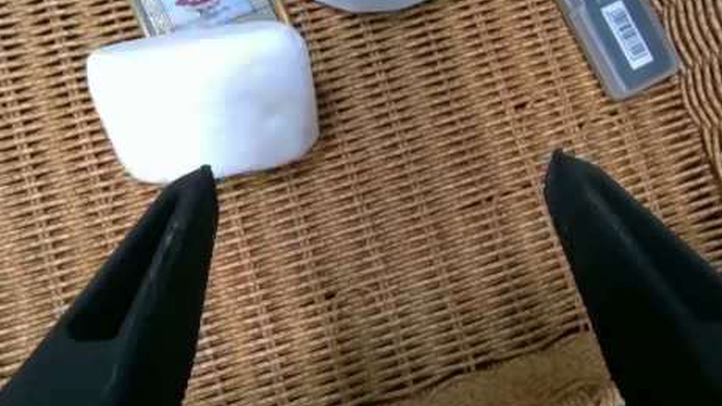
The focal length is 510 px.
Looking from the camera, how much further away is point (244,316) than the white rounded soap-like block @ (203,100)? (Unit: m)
about 0.046 m
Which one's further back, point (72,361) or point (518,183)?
point (518,183)
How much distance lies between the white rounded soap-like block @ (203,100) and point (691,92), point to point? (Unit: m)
about 0.240 m
